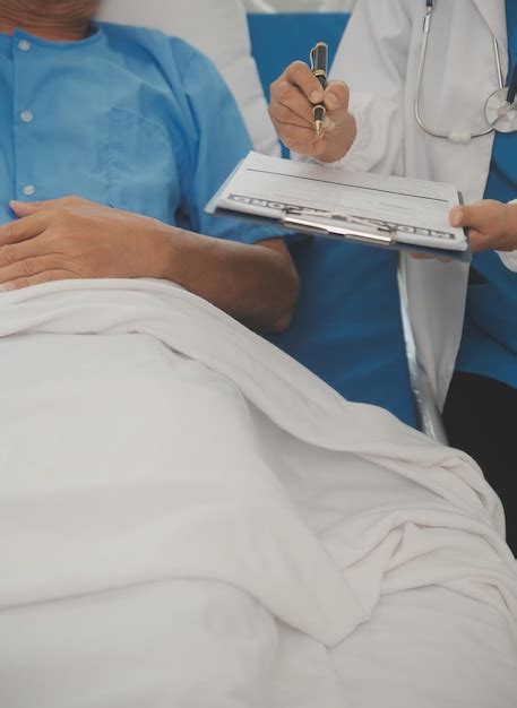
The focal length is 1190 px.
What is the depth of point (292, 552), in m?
0.903
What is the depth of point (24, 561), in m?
0.861
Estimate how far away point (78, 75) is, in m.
1.331
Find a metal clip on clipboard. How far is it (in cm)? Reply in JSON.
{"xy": [337, 225], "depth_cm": 99.0}
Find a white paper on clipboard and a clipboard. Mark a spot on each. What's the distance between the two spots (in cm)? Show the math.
White paper on clipboard: at (343, 203), depth ~ 105.5 cm
Clipboard: at (320, 219), depth ~ 100.2 cm
Gap across the image ~ 3.1 cm
Depth gap = 105.5 - 100.2 = 5.3 cm
Total distance = sqrt(gap across the image**2 + depth gap**2) = sqrt(3.1**2 + 5.3**2) = 6.1 cm
